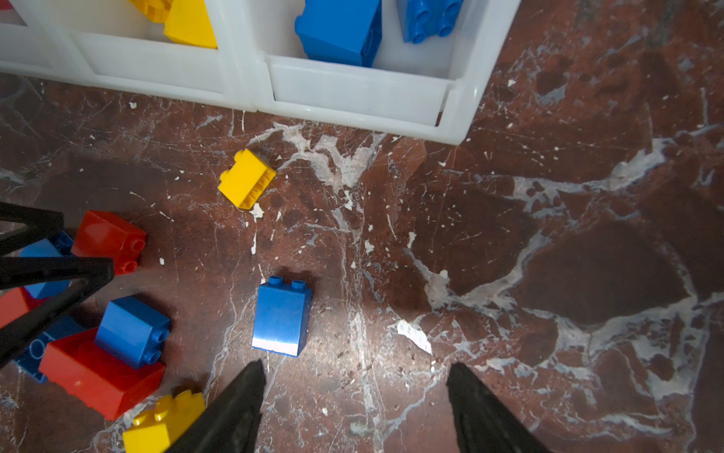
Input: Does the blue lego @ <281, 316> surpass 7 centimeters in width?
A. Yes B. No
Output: B
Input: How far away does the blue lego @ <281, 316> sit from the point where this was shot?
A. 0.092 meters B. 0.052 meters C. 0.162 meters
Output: C
